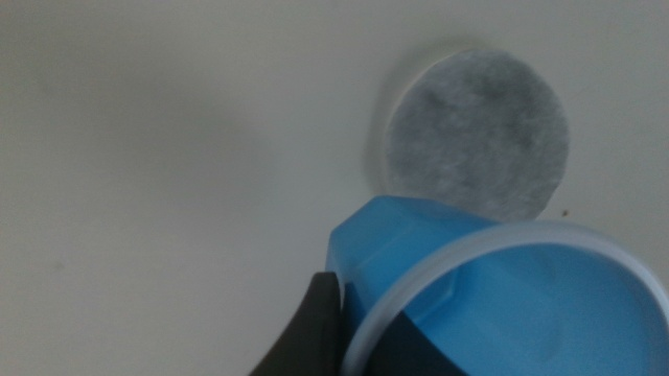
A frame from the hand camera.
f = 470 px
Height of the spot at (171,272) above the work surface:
0.00 metres
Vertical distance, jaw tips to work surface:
0.09 metres
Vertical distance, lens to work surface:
0.20 metres
